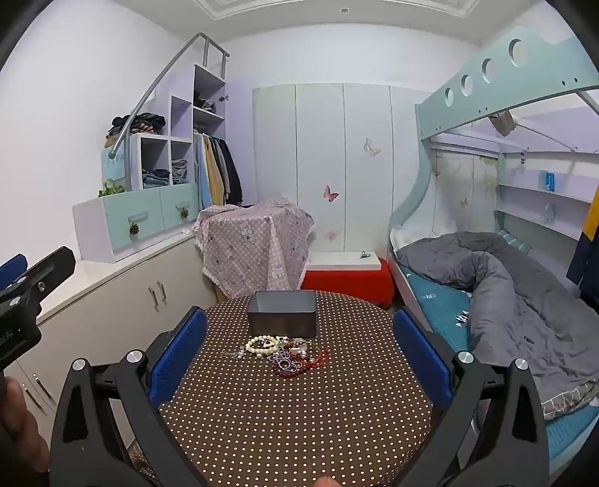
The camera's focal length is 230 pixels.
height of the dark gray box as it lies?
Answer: 2.6 in
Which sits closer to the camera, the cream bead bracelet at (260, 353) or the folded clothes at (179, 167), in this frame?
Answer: The cream bead bracelet
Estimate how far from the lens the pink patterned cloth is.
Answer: 49.1 in
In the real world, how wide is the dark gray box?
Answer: 5.4 in
